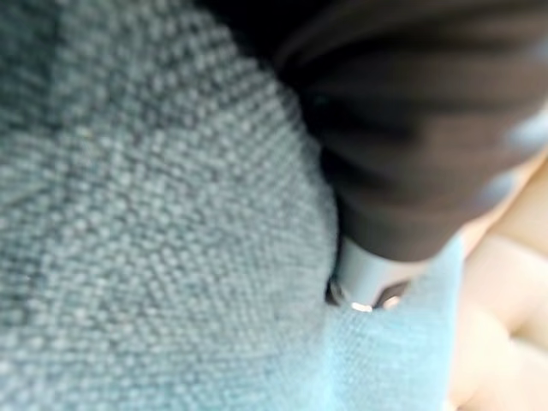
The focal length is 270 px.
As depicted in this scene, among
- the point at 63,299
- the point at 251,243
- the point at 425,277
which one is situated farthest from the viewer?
the point at 425,277

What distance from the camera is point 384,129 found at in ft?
0.194

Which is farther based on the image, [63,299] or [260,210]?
[260,210]

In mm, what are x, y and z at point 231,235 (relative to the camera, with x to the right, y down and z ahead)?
(-13, 4, 73)

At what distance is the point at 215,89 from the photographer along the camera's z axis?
0.201 ft

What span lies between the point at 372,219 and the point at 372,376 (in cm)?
7.0

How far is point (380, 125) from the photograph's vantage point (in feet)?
0.195

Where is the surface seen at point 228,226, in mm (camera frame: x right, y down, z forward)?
(-14, 1, 72)

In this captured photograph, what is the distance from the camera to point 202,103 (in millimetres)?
61

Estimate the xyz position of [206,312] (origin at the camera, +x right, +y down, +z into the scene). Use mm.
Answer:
(-19, 23, 69)

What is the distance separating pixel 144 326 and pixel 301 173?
0.184 feet

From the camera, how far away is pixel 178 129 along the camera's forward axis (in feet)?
0.195

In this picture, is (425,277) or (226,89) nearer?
(226,89)

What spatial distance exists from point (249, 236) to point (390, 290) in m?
0.050

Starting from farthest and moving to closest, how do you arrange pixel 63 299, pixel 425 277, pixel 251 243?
1. pixel 425 277
2. pixel 251 243
3. pixel 63 299

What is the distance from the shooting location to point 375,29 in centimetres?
4.8

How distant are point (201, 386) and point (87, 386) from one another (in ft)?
0.085

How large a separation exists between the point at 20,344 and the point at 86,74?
0.174 ft

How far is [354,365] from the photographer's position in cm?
10.4

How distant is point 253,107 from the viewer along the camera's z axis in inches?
2.63

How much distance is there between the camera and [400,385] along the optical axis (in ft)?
0.365

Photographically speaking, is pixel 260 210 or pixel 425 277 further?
pixel 425 277
